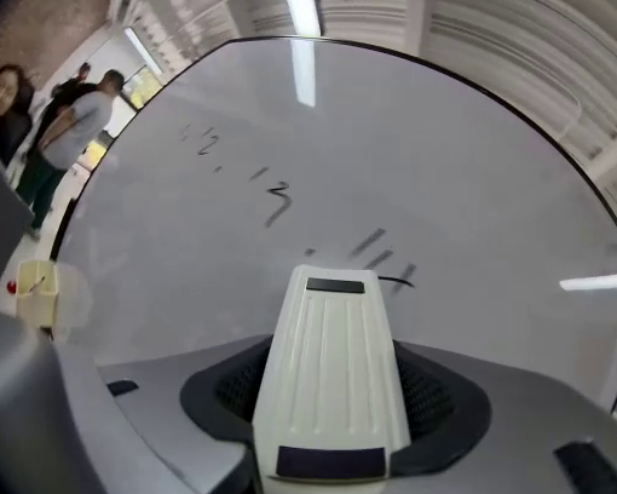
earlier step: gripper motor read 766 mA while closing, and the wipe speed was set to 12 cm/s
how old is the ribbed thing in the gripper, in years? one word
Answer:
unknown
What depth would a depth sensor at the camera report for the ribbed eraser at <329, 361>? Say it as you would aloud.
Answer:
seventy-one millimetres
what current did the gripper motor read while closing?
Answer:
it read 766 mA.
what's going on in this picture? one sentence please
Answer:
a gripper is holding a pale ribbed object up in front of a whiteboard with some dark marks on it, with a few people off to the left.
